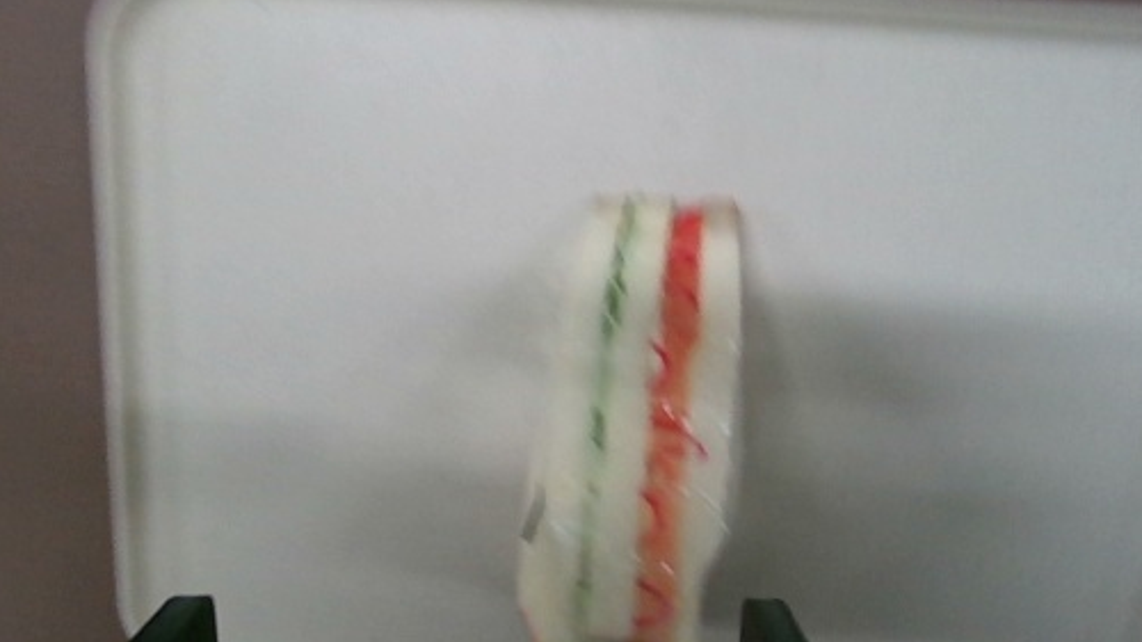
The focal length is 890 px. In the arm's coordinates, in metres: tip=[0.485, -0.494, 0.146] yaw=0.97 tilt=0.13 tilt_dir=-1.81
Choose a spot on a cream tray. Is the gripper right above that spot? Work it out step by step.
Cream tray: pixel (318, 225)
Going straight down, the gripper lands at: (539, 465)
Offset right in the image ≈ -0.085 m
Offset up in the image ≈ 0.057 m
Image right, in the arm's axes = (cos(yaw), sin(yaw)) = (cos(0.97), sin(0.97)) = (0.565, 0.825)
Image up, in the arm's axes = (-sin(yaw), cos(yaw)) = (-0.825, 0.565)
Move = offset right × image right + offset up × image up = -0.085 × (0.565, 0.825) + 0.057 × (-0.825, 0.565) = (-0.095, -0.038) m
New position = tip + move = (0.485, -0.494) + (-0.095, -0.038) = (0.390, -0.532) m
Distance to move = √((-0.095)² + (-0.038)²) = 0.102 m
Lined up (within 0.02 m)? 0.102 ≥ 0.02, so no
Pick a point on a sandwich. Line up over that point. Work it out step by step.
Sandwich: pixel (638, 442)
Going straight down, the gripper lands at: (539, 465)
Offset right in the image ≈ 0.025 m
Offset up in the image ≈ 0.008 m
Image right, in the arm's axes = (cos(yaw), sin(yaw)) = (cos(0.97), sin(0.97)) = (0.565, 0.825)
Image up, in the arm's axes = (-sin(yaw), cos(yaw)) = (-0.825, 0.565)
Move = offset right × image right + offset up × image up = 0.025 × (0.565, 0.825) + 0.008 × (-0.825, 0.565) = (0.008, 0.025) m
New position = tip + move = (0.485, -0.494) + (0.008, 0.025) = (0.493, -0.469) m
Distance to move = √(0.008² + 0.025²) = 0.026 m
Lined up before the move (within 0.02 m)? 0.026 ≥ 0.02, so no
